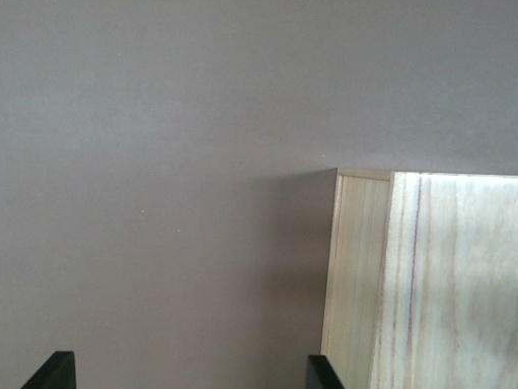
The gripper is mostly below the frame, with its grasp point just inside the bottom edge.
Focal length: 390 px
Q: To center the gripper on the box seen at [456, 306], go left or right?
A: Pretty sure it's right.
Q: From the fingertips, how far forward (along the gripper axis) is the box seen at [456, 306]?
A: Close to 27 cm.
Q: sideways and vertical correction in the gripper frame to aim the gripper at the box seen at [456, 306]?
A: Shift 28 cm right and 5 cm down.
